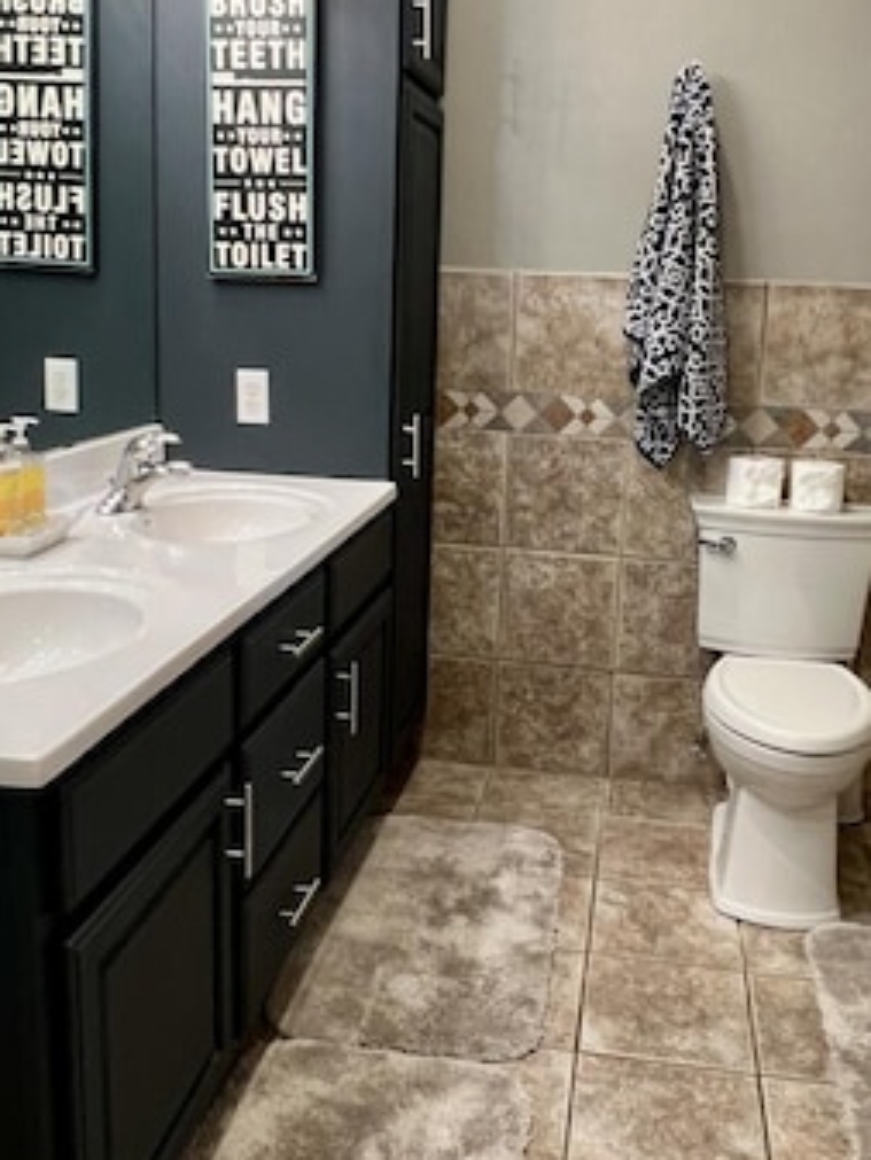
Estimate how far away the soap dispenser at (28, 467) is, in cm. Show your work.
Opposite edges: (30, 419), (29, 529)
Physical span: about 19.0 cm
Span in the image = sqrt((30 - 29)^2 + (529 - 419)^2) = 110 px
Focal length: about 1150 px
Distance from the camera = focal length * physical span / span in the image = 1150 * 19.0 / 110 = 198.6 cm
